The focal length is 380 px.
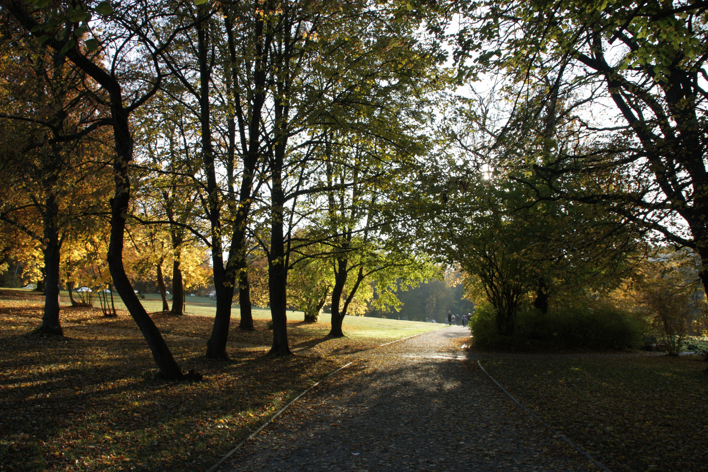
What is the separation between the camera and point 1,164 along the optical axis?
6.46 meters

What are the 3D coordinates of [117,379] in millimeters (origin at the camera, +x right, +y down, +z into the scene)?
(-4646, 2818, 7441)

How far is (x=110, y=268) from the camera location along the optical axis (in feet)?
23.3

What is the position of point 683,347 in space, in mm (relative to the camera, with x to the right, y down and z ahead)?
(14430, 4874, 16609)

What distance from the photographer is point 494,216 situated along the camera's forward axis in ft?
46.5

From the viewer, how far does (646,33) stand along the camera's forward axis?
4930mm

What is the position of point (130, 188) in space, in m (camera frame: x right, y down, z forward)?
(-4.78, -1.03, 8.12)

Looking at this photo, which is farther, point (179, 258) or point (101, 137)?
point (179, 258)

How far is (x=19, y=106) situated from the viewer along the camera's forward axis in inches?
309

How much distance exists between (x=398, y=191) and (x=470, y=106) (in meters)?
2.92

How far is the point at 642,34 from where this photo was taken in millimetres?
4809

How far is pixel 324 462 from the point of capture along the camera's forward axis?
15.0ft

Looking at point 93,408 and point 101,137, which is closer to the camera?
point 93,408

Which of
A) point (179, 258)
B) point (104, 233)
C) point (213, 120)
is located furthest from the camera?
point (179, 258)

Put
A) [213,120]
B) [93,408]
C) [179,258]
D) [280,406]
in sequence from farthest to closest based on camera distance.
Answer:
[179,258]
[213,120]
[280,406]
[93,408]

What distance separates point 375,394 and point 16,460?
19.0ft

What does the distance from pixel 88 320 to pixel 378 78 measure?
54.6 feet

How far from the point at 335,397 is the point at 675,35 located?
7757 mm

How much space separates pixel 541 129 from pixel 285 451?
22.2 feet

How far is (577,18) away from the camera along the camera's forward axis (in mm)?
4883

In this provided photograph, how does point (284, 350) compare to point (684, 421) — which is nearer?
point (684, 421)

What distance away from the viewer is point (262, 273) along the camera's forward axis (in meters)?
26.6

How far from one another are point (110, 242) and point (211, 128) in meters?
6.30
